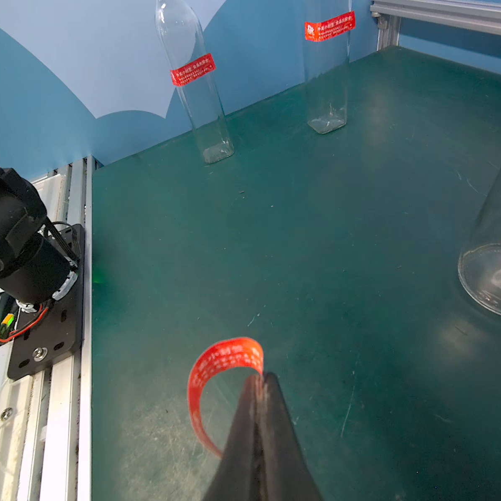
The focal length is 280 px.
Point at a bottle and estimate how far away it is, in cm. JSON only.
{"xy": [192, 61], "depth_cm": 38.0}
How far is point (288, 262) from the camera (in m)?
0.326
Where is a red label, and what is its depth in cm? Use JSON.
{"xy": [320, 32], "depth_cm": 37.5}
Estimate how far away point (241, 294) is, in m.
0.311
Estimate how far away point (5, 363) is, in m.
0.307
